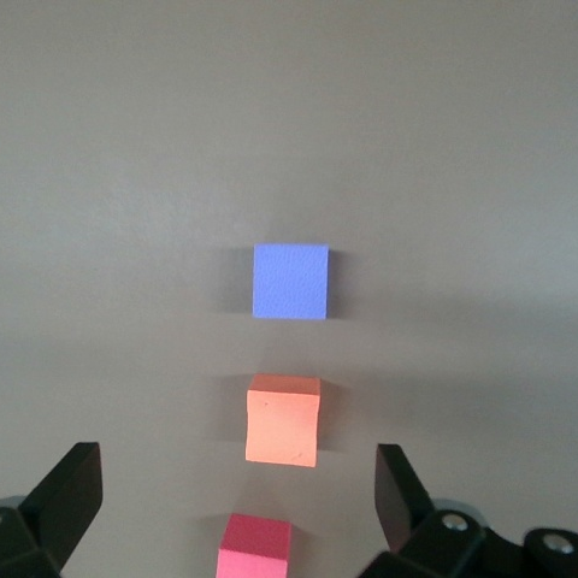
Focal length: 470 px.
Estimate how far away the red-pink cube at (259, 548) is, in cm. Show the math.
Actual size ≈ 6.1 cm
Opposite edges: (220, 545), (289, 551)
Size in the image = √((289 - 220)² + (551 - 545)²) = 69 px
Distance = focal length × actual size / size in the image = 470 × 6.1 / 69 = 41.6 cm
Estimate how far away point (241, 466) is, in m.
0.456
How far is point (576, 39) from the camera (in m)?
0.400
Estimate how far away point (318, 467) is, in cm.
44.9
